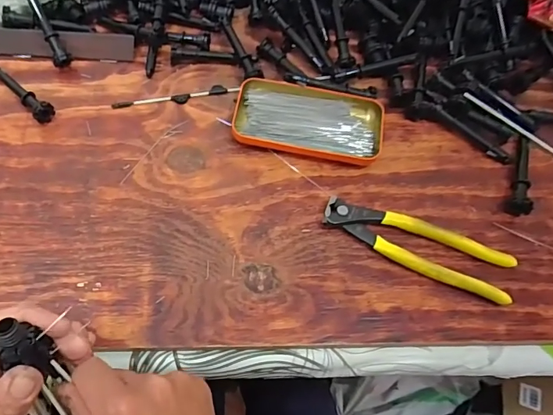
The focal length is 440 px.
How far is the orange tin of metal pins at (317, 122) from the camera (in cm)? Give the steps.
Edge pixels: (234, 107), (383, 135)
Physical size across the view ≈ 15.0 cm
Apparent size = √((383 - 234)² + (135 - 107)²) = 152 px
Depth = focal length × physical size / apparent size = 440 × 15.0 / 152 = 43.4 cm
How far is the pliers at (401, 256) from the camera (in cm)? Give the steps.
Edge pixels: (325, 224), (511, 297)
Physical size across the view ≈ 17.2 cm
Apparent size = √((511 - 325)² + (297 - 224)²) = 200 px
Depth = focal length × physical size / apparent size = 440 × 17.2 / 200 = 37.8 cm
